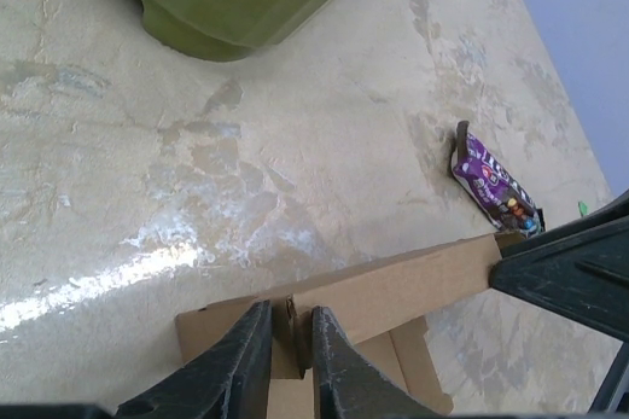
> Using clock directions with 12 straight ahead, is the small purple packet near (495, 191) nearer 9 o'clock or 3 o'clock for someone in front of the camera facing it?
9 o'clock.
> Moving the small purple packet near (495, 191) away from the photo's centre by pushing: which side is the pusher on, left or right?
Left.
